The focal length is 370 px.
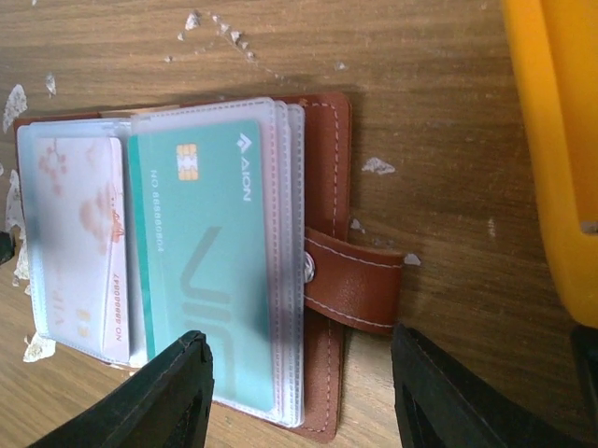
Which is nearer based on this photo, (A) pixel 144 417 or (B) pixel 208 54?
(A) pixel 144 417

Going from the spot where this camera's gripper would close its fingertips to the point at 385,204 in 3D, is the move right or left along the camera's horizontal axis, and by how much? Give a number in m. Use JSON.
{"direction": "right", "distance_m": 0.023}

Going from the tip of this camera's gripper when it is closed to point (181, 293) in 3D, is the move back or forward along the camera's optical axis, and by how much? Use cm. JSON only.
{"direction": "forward", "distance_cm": 2.2}

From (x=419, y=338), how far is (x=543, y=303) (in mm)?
31

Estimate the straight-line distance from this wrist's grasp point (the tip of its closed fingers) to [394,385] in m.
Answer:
0.027

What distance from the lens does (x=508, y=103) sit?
0.275 ft

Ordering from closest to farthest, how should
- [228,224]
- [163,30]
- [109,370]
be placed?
1. [228,224]
2. [163,30]
3. [109,370]

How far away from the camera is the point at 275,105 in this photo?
9.5 centimetres

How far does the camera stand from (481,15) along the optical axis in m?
0.084

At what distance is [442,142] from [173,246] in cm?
8.5

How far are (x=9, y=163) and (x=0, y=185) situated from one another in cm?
1.5

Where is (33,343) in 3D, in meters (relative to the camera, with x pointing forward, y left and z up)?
(0.190, 0.141, -0.062)

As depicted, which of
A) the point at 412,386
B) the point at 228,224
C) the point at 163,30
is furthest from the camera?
the point at 163,30

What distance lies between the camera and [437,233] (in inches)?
3.71

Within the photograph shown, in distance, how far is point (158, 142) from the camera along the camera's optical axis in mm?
115

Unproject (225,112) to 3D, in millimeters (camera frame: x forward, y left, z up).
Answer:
(102, 21, 32)

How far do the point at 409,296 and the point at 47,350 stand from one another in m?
0.186

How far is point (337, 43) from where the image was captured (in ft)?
0.329

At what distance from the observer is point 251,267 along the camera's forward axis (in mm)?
104

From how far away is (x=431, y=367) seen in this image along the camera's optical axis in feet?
0.238

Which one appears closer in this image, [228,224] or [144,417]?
[144,417]

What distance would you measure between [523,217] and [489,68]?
36 mm

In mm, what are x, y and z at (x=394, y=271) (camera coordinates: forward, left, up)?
(92, -24, -11)

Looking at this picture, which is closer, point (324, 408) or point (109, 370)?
point (324, 408)

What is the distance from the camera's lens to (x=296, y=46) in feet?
0.346

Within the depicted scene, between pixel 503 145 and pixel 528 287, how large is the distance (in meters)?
0.035

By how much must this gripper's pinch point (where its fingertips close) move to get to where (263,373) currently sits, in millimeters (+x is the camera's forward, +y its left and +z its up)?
(11, 11, -11)
